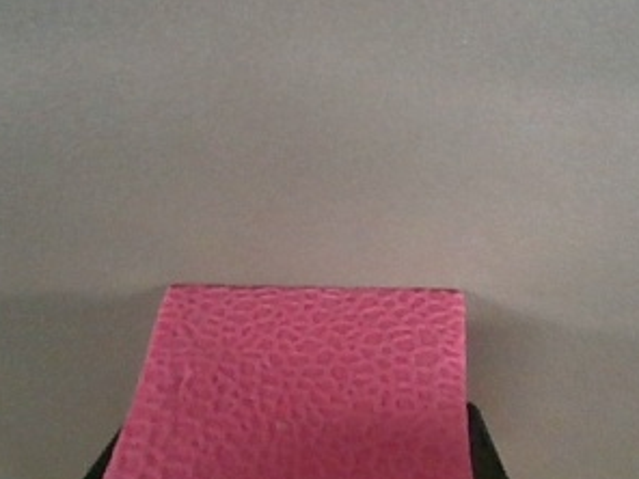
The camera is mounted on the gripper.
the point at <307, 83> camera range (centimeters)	14.8
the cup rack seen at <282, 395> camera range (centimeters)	no cup rack in this image
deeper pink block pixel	<288, 445>
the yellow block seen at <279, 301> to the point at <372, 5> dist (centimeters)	no yellow block in view
